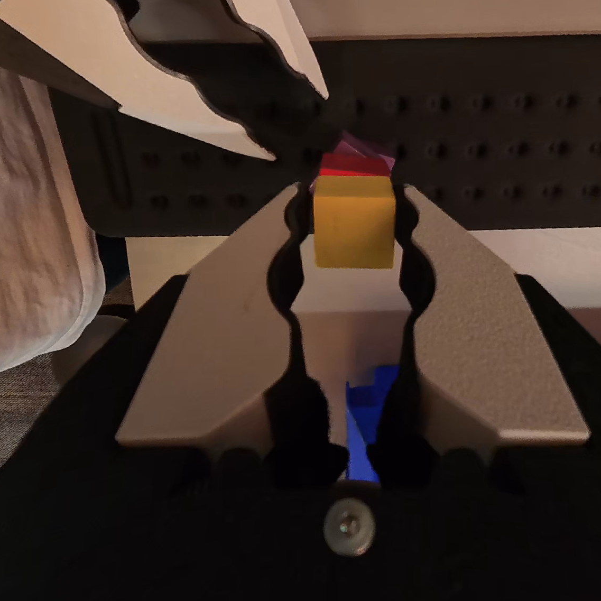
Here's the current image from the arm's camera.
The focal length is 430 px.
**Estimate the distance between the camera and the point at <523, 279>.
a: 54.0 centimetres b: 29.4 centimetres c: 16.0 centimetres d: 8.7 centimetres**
d

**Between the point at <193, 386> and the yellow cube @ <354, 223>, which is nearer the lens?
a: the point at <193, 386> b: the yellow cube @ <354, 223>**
a

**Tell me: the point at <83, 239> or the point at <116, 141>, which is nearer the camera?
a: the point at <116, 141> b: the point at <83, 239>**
a

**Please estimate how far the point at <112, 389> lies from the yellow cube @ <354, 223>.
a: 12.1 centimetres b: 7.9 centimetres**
b

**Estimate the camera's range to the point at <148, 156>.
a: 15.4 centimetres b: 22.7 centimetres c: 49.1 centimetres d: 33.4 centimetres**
b

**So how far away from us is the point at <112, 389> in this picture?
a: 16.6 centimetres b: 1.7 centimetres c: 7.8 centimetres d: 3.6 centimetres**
c

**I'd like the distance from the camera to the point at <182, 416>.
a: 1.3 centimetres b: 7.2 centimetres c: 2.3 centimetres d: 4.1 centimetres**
b

